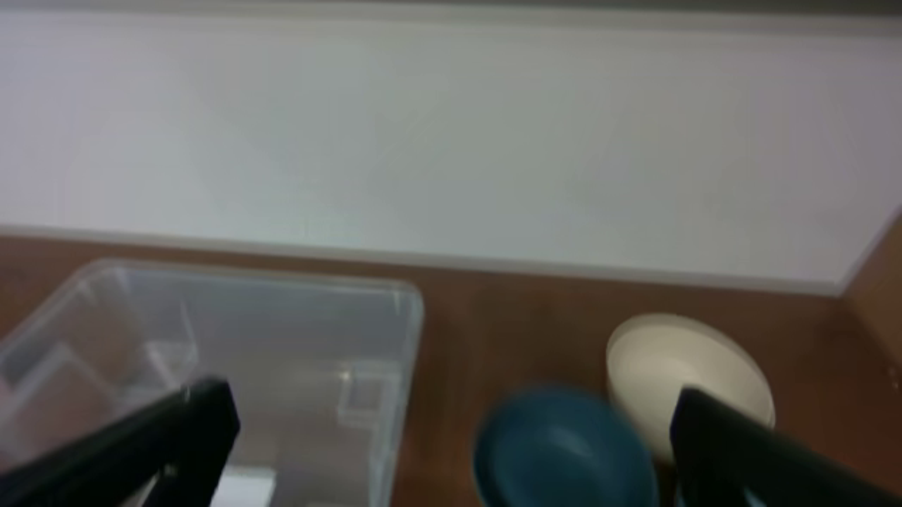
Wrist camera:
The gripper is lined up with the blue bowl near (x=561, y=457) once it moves 119 mm to the right and 326 mm down.
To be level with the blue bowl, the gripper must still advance 277 mm.
